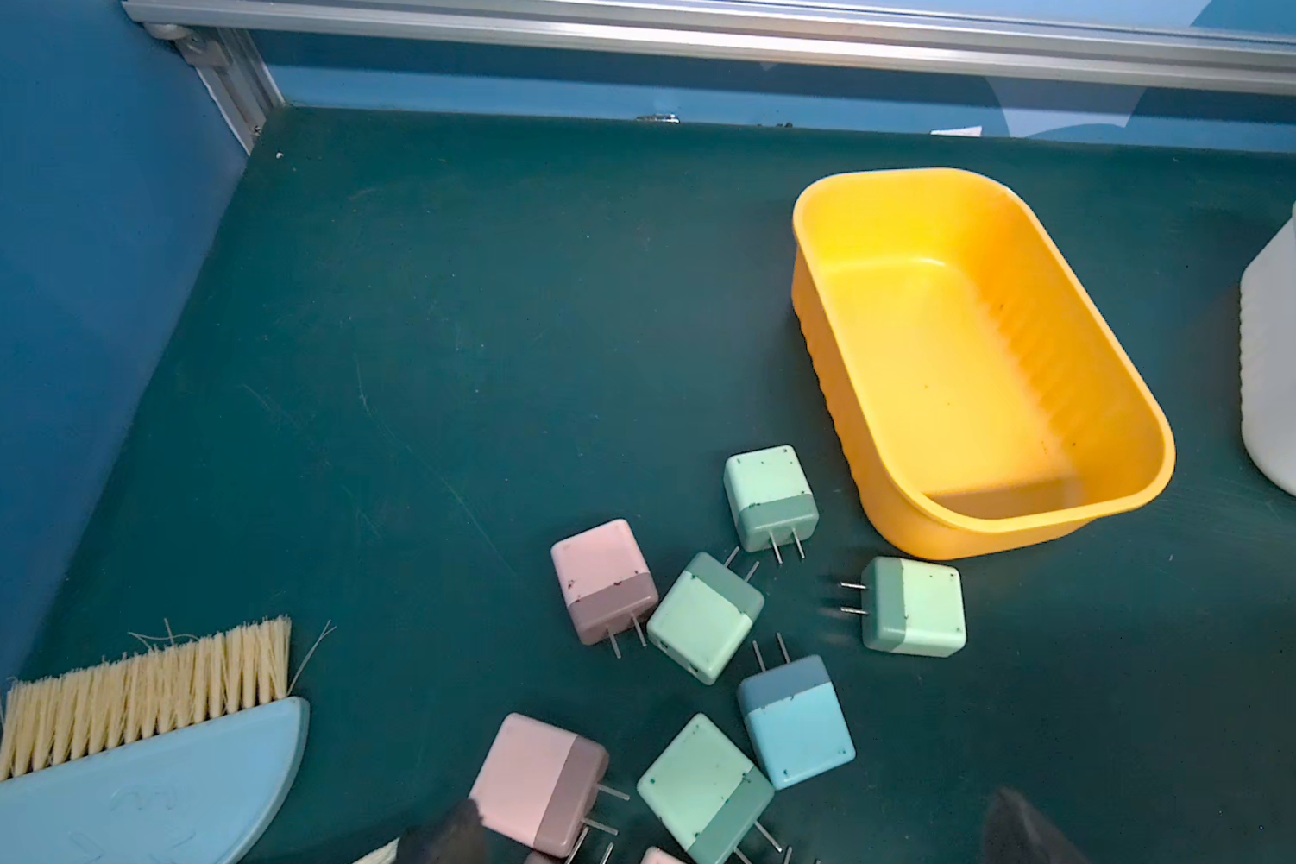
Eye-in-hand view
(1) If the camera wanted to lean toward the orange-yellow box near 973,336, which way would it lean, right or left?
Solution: right
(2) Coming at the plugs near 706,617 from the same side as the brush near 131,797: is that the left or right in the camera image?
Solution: left
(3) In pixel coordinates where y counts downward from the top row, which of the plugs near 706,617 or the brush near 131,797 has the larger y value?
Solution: the brush
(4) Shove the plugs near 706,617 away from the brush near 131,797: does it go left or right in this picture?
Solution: right
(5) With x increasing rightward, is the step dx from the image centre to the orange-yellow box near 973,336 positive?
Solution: yes
